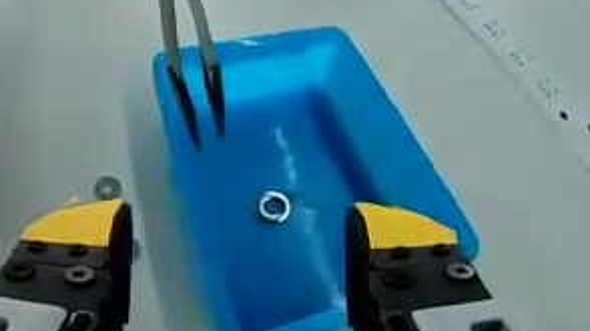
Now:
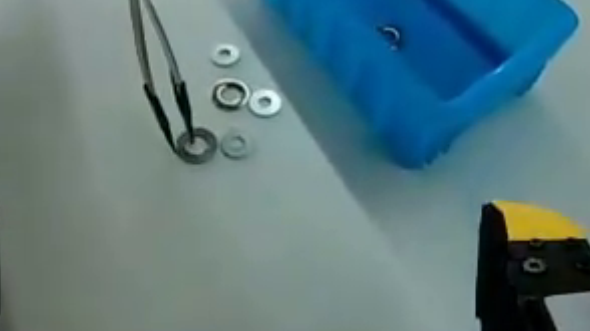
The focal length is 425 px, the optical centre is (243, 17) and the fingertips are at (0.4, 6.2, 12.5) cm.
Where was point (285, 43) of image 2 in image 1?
[166, 182]
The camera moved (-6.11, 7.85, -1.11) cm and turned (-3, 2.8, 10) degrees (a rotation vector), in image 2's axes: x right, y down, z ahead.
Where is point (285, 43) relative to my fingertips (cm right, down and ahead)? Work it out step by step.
Match in image 1: (166, 182)
Lens distortion: too large to triangulate
Estimated depth ≈ 24.1 cm
Right of the camera = (x - centre x) * depth / focal length = (285 - 243) * 24.1 / 425 = 2.4 cm
Down from the camera = (y - centre y) * depth / focal length = (43 - 17) * 24.1 / 425 = 1.5 cm
Offset = (right, down, depth) - fingertips = (2.4, 1.5, 24.1) - (0.4, 6.2, 12.5) = (2.0, -4.7, 11.6) cm
Is that point where the fingertips would close? no
